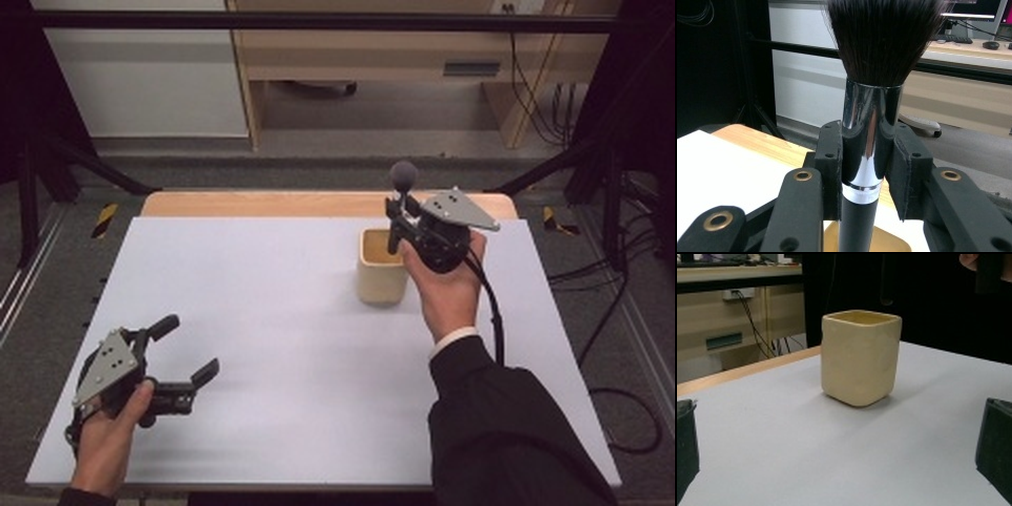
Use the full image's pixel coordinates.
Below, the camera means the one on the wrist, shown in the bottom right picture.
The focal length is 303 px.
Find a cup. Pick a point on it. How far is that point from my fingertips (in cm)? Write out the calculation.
Where the fingertips would meet: at (829, 413), depth ≈ 11.4 cm
Cup: at (859, 357), depth ≈ 36.1 cm
Ahead = object depth − fingertip depth = 36.1 − 11.4 = 24.7 cm
Right of the fingertips ≈ 5.7 cm
Down from the fingertips ≈ -5.0 cm
Distance = √(ahead² + right² + down²) = √(24.7² + 5.7² + (-5.0)²) = 25.8 cm
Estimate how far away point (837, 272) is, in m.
1.43
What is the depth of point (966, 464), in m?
0.29
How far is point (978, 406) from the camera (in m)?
0.40
